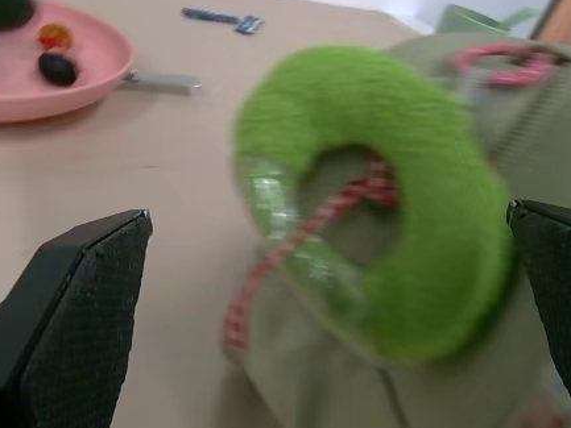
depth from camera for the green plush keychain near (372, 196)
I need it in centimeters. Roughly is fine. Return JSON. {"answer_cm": 13}
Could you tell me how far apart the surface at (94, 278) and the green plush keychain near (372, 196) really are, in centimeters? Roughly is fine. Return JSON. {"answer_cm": 8}
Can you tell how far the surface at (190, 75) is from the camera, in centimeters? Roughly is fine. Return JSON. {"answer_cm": 40}
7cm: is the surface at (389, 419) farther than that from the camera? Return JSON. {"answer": true}
